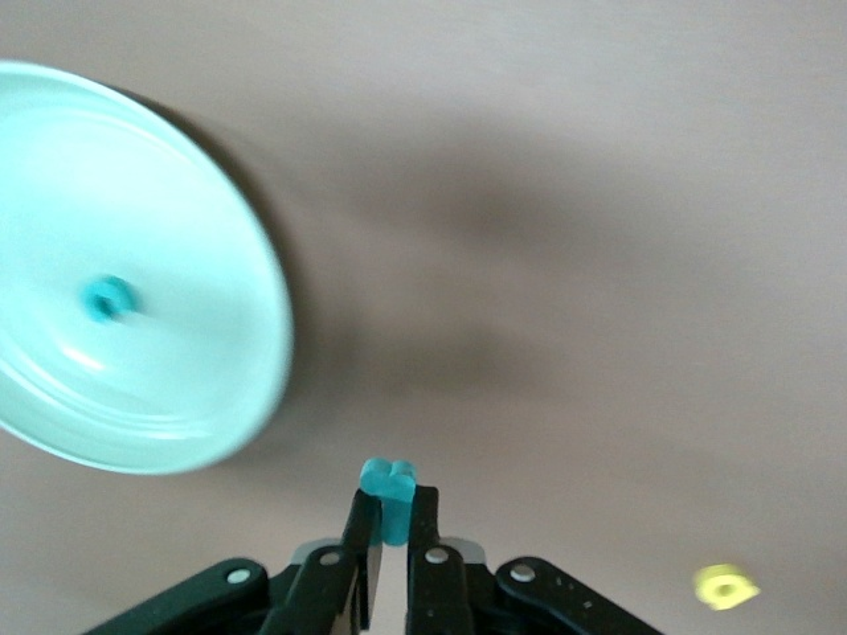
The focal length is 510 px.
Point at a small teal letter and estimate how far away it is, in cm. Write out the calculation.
Pixel: (391, 480)
Endpoints: (382, 536), (391, 461)
Apparent size = sqrt((391 - 382)**2 + (536 - 461)**2) = 76 px
Physical size ~ 2.2 cm
Depth = focal length * physical size / apparent size = 510 * 2.2 / 76 = 14.8 cm
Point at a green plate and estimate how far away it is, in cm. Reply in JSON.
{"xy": [172, 199], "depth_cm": 23.1}
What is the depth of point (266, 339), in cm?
24.2
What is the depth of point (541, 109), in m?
0.204
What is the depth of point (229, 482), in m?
0.307
